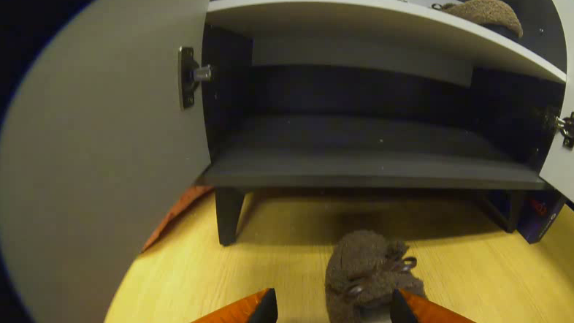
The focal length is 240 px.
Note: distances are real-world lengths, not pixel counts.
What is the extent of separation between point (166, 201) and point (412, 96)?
0.46m

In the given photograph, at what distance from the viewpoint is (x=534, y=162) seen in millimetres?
202

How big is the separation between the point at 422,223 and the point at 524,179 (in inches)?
7.00

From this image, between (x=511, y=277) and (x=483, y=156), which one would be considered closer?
(x=511, y=277)

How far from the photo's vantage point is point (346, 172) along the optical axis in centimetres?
21.9

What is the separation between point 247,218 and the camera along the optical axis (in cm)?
36.0

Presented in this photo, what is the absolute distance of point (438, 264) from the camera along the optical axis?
0.22m

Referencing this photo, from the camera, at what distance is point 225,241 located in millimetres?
302

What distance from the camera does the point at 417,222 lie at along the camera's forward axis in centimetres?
30.4

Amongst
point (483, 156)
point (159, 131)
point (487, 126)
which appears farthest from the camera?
point (487, 126)

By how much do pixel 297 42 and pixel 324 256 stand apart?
407mm

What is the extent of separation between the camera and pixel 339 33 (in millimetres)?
319

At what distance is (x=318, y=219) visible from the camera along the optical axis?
1.121 feet

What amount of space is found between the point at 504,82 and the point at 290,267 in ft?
1.69

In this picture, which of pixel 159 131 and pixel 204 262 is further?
pixel 204 262

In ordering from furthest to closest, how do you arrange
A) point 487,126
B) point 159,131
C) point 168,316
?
point 487,126 → point 168,316 → point 159,131

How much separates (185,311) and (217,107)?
277mm

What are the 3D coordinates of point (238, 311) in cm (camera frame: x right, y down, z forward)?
(-3.4, 9.5, 10.7)

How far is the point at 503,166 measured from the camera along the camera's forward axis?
21.5 cm

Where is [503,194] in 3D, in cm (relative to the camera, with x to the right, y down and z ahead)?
(36.0, 4.7, 26.4)

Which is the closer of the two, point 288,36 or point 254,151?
point 254,151

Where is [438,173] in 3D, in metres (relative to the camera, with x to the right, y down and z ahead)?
(0.156, 0.009, 0.206)

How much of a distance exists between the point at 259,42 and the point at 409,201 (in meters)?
0.43
